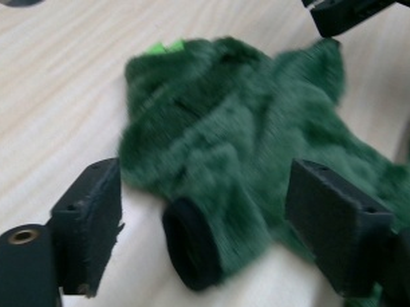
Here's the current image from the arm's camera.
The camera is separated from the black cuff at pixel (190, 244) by one hundred forty-three millimetres.
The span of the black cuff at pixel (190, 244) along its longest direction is forty-seven millimetres.
